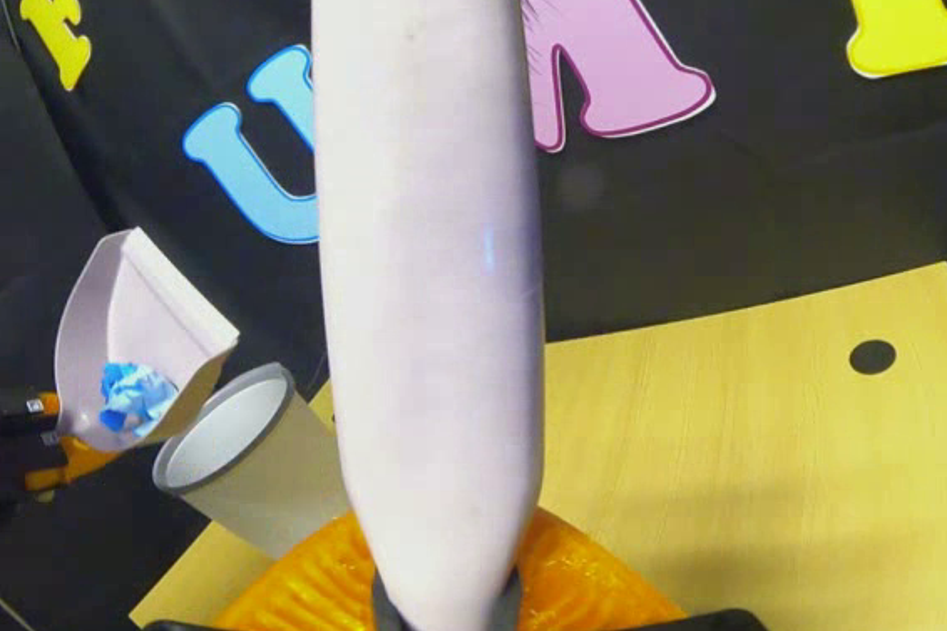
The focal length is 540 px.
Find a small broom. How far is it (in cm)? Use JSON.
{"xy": [427, 265], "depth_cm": 8.1}
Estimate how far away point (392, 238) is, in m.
0.081
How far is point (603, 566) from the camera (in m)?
0.090
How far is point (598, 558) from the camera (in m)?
0.094
